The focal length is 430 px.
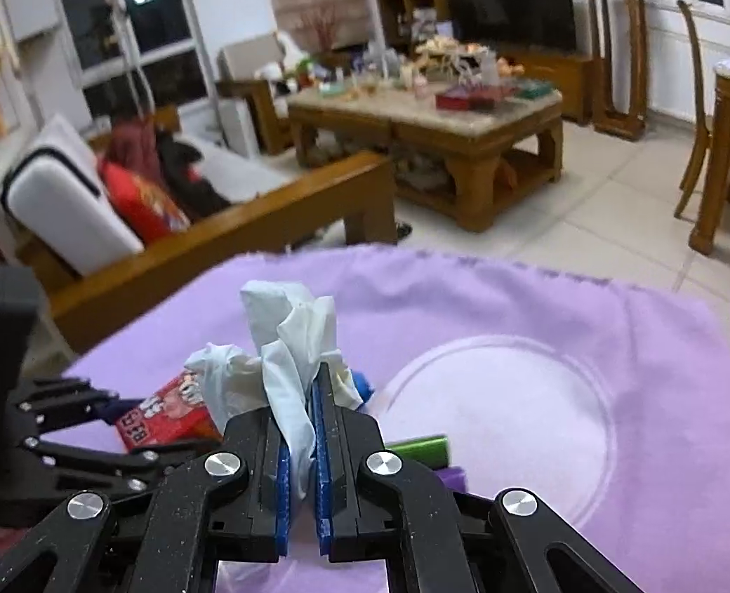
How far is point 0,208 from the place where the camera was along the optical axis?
0.700 meters

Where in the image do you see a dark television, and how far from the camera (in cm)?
[509,1], 267.4 cm

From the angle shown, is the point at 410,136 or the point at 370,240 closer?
the point at 370,240

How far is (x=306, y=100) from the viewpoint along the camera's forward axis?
2239 mm

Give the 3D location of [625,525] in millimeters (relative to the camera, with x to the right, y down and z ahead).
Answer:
(150, 125, 184)

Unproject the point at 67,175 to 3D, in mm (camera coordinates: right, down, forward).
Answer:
(-598, -247, 712)

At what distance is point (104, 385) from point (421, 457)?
0.280 metres

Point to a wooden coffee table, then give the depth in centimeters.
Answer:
(467, 138), 150.2 centimeters

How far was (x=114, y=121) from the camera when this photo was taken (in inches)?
107.69

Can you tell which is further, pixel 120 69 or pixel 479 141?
pixel 120 69

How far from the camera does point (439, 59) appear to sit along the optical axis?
202.6 centimetres

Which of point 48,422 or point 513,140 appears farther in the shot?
point 513,140

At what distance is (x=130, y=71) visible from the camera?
268.1 centimetres

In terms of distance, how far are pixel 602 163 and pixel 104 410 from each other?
2609 mm

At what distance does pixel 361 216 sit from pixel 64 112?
9.227 ft

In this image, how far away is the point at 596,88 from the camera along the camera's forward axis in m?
2.504

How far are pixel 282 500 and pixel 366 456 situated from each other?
1.9 cm

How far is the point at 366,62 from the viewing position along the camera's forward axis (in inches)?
91.90

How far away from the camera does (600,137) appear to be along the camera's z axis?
2461mm
